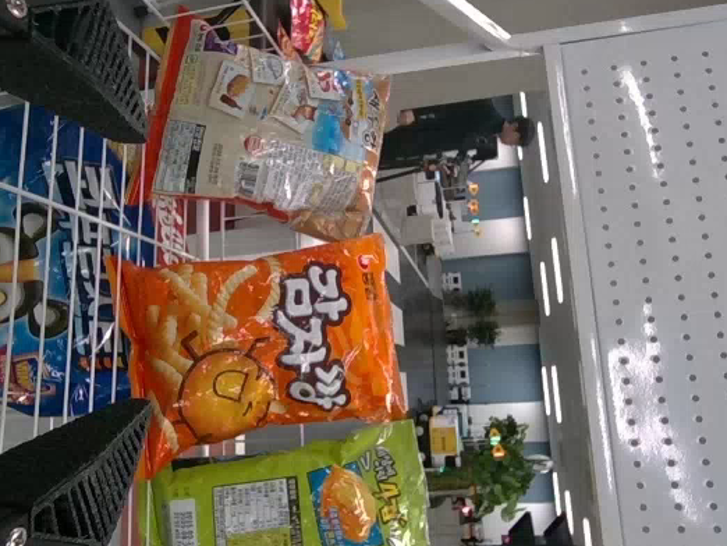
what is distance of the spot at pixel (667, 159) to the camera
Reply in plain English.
By my estimate, the spot at pixel (667, 159) is 457 millimetres from the camera.

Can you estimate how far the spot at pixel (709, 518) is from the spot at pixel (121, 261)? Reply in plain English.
As the crow flies, the spot at pixel (121, 261) to the spot at pixel (709, 518) is 483 millimetres.

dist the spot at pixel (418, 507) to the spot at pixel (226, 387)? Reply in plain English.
Taking depth into account, the spot at pixel (418, 507) and the spot at pixel (226, 387) are 191 millimetres apart.

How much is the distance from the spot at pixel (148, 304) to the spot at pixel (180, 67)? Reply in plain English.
A string stretched from the spot at pixel (148, 304) to the spot at pixel (180, 67) would measure 195 millimetres.

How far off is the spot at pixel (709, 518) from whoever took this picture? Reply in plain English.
The spot at pixel (709, 518) appears at a camera distance of 408 millimetres.

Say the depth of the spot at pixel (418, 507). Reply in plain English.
The range from the camera to the spot at pixel (418, 507) is 457 millimetres.

